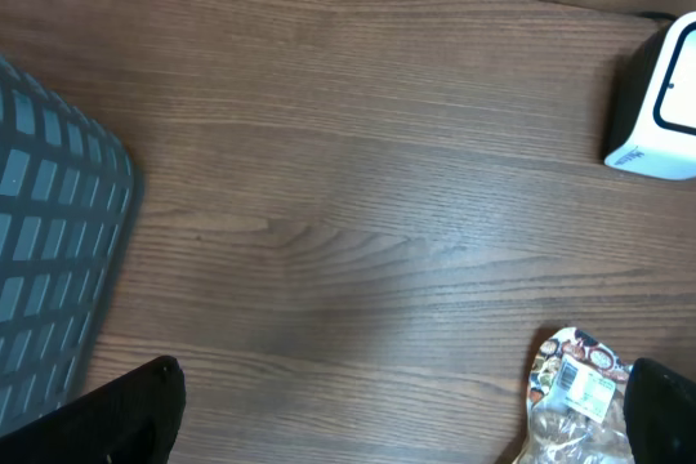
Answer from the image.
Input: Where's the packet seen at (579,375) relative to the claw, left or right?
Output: I'm going with right.
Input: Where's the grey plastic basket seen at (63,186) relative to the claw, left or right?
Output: I'm going with left.
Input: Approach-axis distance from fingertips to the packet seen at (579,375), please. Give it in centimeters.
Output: Estimated 21.7 centimeters.
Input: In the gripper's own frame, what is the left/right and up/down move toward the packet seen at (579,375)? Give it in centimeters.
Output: Shift 16.6 centimeters right and 21.3 centimeters down.
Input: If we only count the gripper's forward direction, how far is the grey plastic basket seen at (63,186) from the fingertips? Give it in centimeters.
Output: Around 18.5 centimeters forward.
